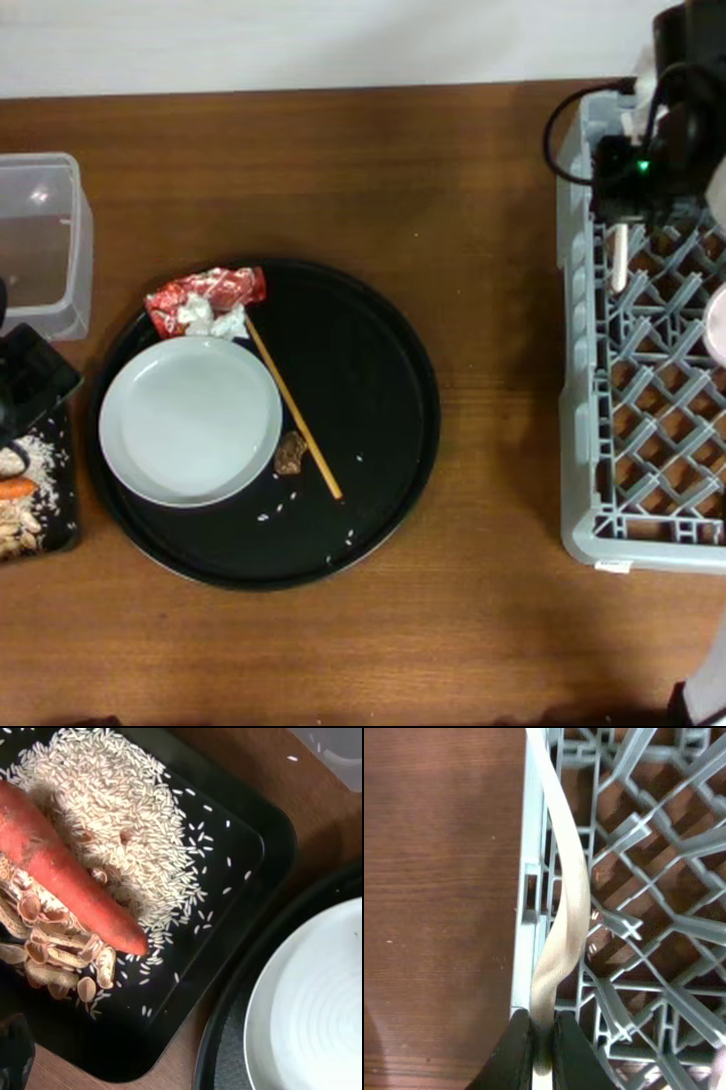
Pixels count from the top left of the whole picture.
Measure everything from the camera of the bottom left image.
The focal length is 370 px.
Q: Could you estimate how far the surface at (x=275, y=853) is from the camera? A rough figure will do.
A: 0.23m
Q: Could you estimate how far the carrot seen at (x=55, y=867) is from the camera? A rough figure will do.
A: 0.21m
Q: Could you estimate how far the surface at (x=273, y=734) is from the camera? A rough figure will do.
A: 0.24m
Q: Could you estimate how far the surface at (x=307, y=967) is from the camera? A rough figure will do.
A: 0.25m
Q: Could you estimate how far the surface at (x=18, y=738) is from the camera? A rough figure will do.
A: 0.24m
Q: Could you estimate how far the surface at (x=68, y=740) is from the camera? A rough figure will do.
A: 0.24m
